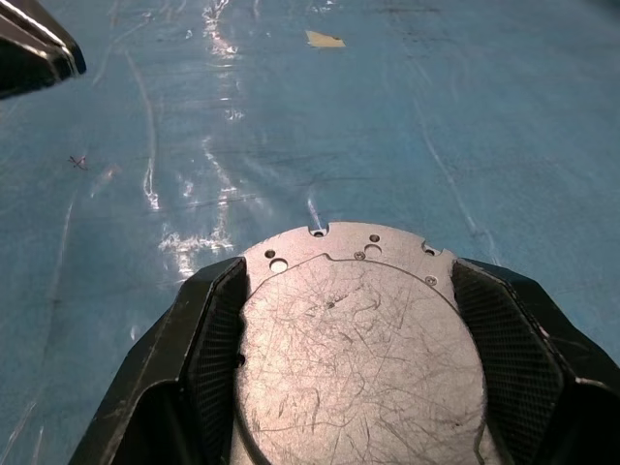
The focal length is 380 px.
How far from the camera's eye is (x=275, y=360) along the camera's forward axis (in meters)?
0.082

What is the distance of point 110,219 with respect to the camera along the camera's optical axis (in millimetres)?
160

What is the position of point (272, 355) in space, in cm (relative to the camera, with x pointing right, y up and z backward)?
(-0.7, -2.6, -8.3)

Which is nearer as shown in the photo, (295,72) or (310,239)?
(310,239)

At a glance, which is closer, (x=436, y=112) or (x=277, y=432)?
(x=277, y=432)

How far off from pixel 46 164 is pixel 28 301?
0.076 m

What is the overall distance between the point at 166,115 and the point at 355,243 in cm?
14.8

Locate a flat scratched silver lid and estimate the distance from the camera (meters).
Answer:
(359,358), 0.081 meters

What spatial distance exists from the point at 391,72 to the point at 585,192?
0.429 feet

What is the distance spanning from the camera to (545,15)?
0.316 metres

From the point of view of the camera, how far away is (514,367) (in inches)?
2.80

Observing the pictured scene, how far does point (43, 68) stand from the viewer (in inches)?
2.69

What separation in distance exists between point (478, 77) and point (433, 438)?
244 mm

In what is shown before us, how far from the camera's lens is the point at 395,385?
0.254ft

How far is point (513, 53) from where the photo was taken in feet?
0.894

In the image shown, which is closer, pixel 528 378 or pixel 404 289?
pixel 528 378

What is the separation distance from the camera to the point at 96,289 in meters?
0.139

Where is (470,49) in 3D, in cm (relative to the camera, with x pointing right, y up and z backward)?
(11.9, 13.2, -27.1)
